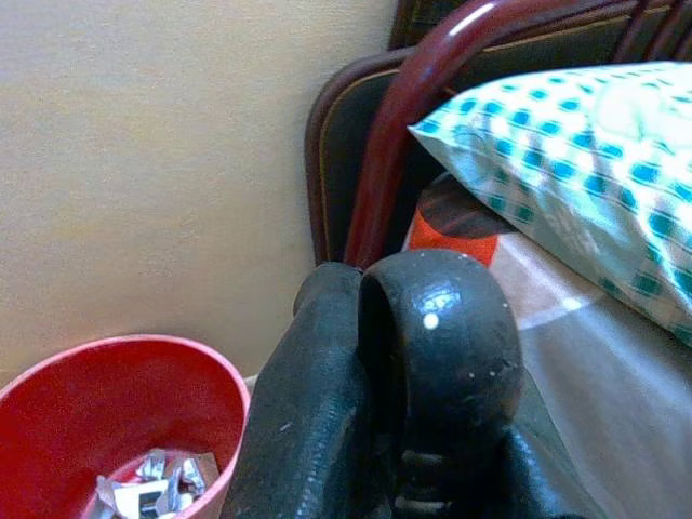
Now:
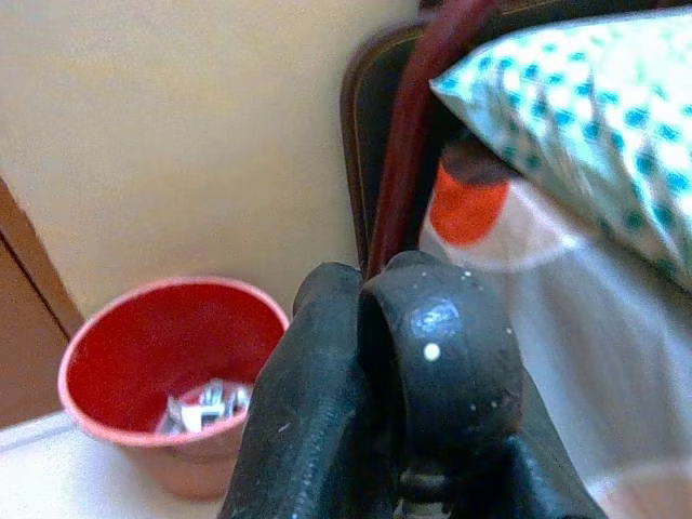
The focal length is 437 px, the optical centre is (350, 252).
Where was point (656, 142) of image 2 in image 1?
[672, 198]
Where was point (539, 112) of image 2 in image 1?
[533, 160]
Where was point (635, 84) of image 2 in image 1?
[637, 137]
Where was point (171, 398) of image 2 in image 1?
[100, 477]
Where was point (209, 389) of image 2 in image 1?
[148, 463]
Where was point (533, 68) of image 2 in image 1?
[524, 112]
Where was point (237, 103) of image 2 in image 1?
[188, 138]
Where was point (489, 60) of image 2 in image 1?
[472, 103]
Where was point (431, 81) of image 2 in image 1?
[408, 123]
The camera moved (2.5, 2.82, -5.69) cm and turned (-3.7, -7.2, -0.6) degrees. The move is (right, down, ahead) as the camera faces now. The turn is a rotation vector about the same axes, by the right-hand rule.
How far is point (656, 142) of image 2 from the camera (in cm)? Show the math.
In image 1: (672, 198)
Lens distortion: small
Without the rotation = (672, 198) rotated by (3.7, 7.2, 0.6) degrees = (771, 165)
Parallax in x = 771 - 656 = 115 px
Pixels from centre = 771 - 350 = 421 px
Depth = (focal length * move right - pixels from centre * move ahead) / parallax = (437 * 2.5 - 421 * (-5.69)) / 115 = (1092.5 - (-2395.49)) / 115 = 3487.99 / 115 = 30.3 cm
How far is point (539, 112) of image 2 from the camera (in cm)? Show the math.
In image 1: (533, 160)
Lens distortion: small
Without the rotation = (533, 160) rotated by (3.7, 7.2, 0.6) degrees = (606, 125)
Parallax in x = 606 - 539 = 67 px
Pixels from centre = 606 - 350 = 256 px
Depth = (focal length * move right - pixels from centre * move ahead) / parallax = (437 * 2.5 - 256 * (-5.69)) / 67 = (1092.5 - (-1456.64)) / 67 = 2549.14 / 67 = 38.0 cm
